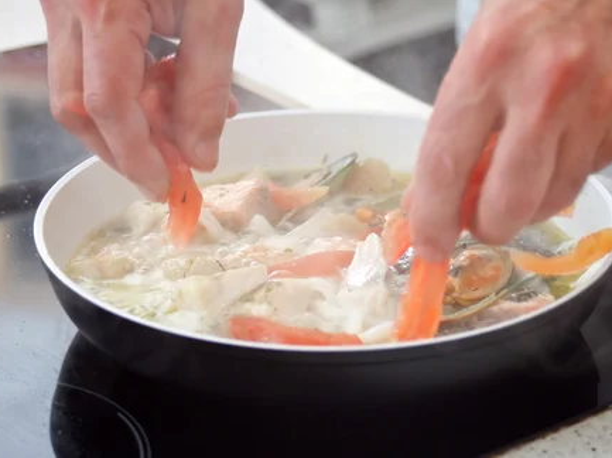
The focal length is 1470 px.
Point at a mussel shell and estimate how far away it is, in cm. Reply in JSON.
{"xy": [486, 289], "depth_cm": 65.4}
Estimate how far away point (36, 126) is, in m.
0.92
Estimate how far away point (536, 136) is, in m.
0.54
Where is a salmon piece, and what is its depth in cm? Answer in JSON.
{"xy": [239, 204], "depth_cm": 73.1}
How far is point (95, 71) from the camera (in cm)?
62.5
